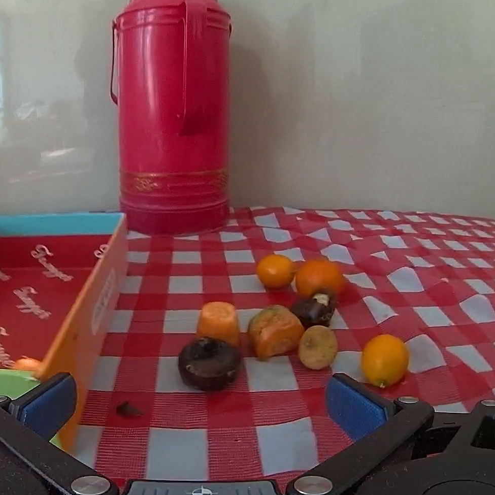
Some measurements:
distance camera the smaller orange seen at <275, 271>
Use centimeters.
32.9 cm or so.
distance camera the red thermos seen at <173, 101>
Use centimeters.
39.7 cm or so.
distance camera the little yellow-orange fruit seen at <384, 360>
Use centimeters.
20.8 cm or so.
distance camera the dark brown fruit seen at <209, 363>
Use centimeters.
21.6 cm or so.
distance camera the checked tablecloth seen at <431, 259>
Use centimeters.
40.8 cm or so.
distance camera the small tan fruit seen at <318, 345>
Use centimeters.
22.8 cm or so.
